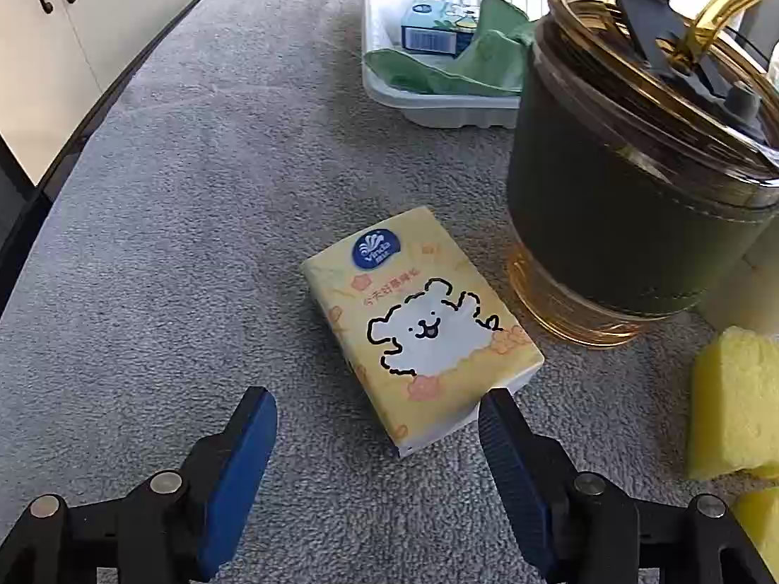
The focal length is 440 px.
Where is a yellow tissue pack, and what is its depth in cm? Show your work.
Pixel: (419, 324)
Edges: (347, 363), (488, 284)
Apparent size = sqrt((488 - 347)^2 + (363 - 284)^2) = 162 px
Physical size ≈ 5.1 cm
Distance = focal length * physical size / apparent size = 440 * 5.1 / 162 = 13.9 cm
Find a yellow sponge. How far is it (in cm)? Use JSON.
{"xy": [737, 379], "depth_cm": 11.2}
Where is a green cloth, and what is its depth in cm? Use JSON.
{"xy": [493, 63], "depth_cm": 18.9}
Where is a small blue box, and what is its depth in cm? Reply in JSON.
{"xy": [439, 28], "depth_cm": 25.3}
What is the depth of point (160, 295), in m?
0.175
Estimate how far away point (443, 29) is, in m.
0.253
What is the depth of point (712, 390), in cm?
11.7
